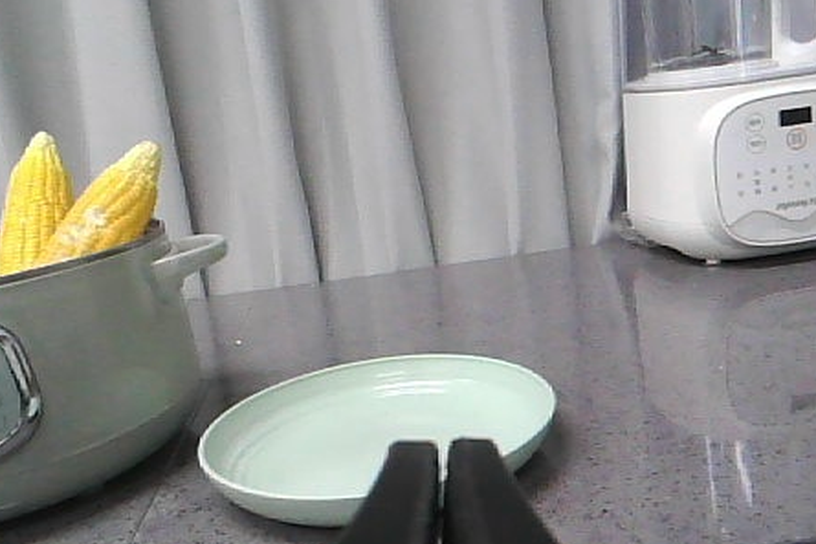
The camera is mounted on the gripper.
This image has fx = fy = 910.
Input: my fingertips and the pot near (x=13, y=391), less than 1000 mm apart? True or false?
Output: True.
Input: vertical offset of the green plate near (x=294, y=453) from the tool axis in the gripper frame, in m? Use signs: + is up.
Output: -0.20
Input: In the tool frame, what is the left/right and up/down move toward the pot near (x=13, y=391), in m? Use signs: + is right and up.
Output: -0.20, -0.14
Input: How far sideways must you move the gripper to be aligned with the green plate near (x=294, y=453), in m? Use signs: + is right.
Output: -0.08
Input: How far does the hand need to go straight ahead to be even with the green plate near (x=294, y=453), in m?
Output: 0.35
